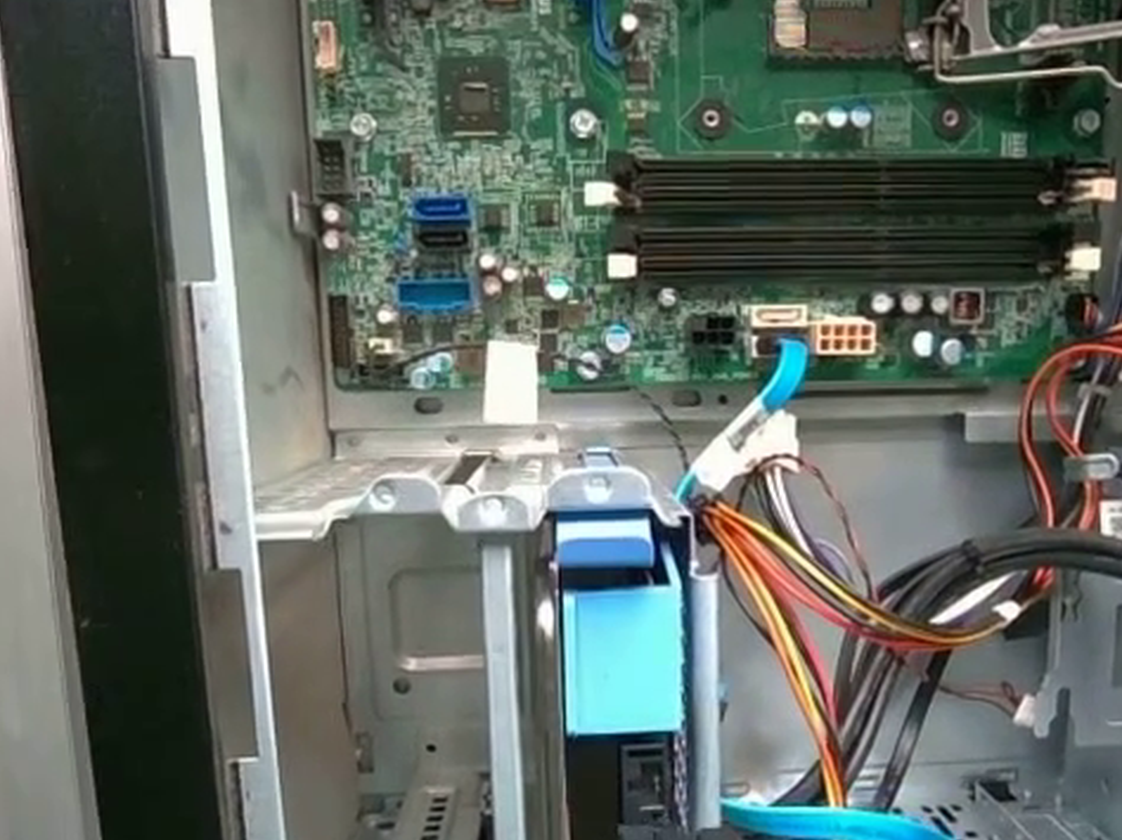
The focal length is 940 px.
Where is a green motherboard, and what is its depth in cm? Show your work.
Pixel: (645, 159)
Edges: (316, 168), (1073, 168)
Apparent size = 1073 − 316 = 757 px
Physical size ≈ 22.8 cm
Depth = focal length × physical size ÷ apparent size = 940 × 22.8 ÷ 757 = 28.3 cm
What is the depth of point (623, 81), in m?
0.28
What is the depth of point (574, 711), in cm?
16.6
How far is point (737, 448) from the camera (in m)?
0.26
